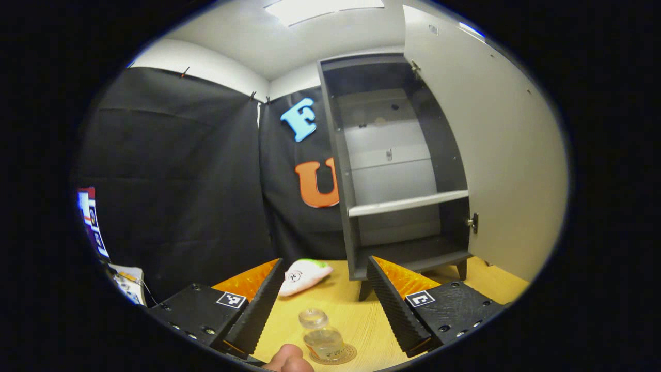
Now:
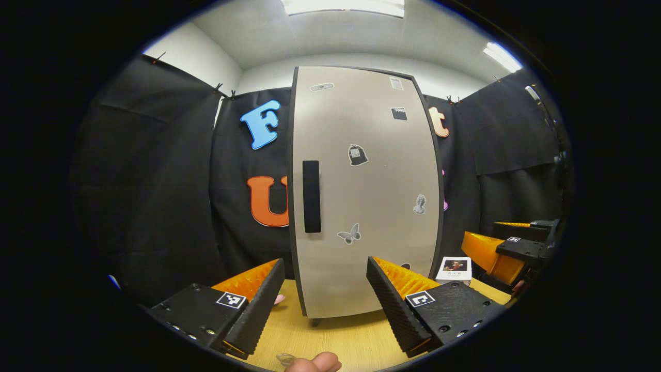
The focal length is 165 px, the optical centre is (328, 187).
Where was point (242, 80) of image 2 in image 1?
[272, 89]
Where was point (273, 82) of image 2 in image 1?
[301, 84]
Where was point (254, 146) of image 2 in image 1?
[297, 139]
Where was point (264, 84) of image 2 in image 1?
[293, 88]
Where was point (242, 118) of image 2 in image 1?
[282, 117]
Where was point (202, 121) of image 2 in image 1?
[246, 123]
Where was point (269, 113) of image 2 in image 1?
[305, 109]
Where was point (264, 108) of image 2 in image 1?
[299, 106]
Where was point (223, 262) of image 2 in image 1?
[273, 248]
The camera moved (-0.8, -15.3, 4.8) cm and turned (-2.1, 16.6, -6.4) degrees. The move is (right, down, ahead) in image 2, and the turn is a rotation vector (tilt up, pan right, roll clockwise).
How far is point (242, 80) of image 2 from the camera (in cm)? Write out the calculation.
Match in image 1: (272, 89)
Lens distortion: too large to triangulate
Estimated depth ≈ 116.6 cm
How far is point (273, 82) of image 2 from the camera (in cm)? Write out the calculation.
Match in image 1: (301, 84)
Lens distortion: too large to triangulate
Estimated depth ≈ 114.0 cm
